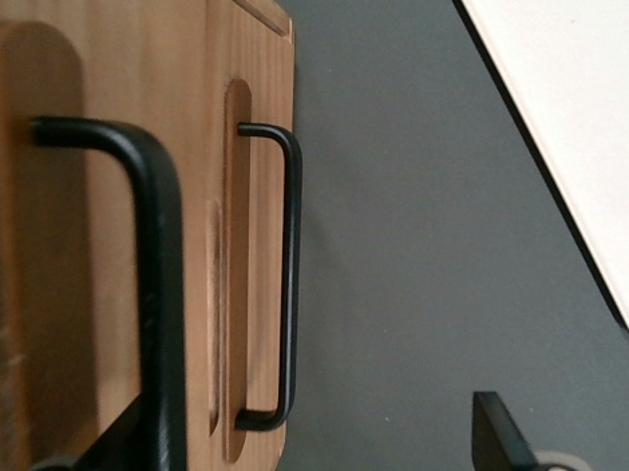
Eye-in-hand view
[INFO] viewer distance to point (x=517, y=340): 38.7 centimeters
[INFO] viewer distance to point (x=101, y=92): 15.2 centimeters
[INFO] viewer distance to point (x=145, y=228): 12.2 centimeters
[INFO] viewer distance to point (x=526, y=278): 37.7 centimeters
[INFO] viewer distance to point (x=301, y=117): 38.9 centimeters
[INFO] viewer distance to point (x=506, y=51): 34.8 centimeters
